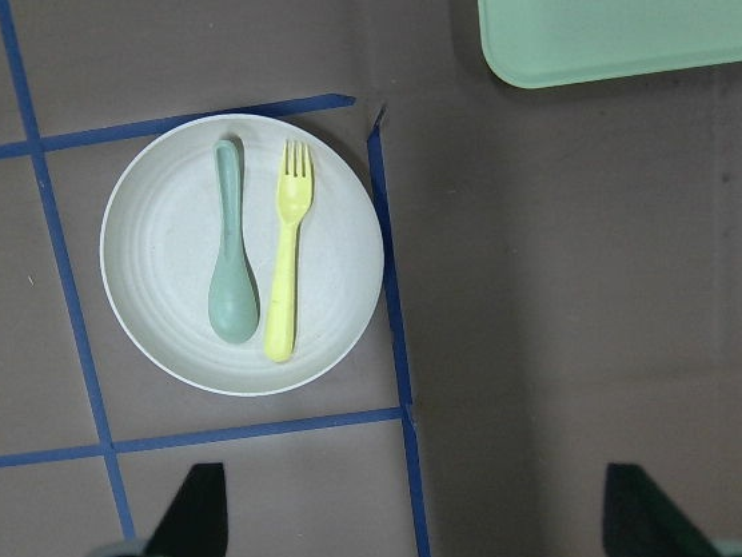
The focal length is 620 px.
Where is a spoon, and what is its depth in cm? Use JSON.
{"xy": [232, 298], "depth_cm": 45.3}
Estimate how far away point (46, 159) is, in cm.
44.0
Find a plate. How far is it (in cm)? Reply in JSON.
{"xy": [162, 217], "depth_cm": 44.6}
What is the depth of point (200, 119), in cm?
41.0
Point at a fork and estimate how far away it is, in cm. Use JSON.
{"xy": [295, 190], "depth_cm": 43.3}
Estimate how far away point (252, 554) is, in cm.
50.0
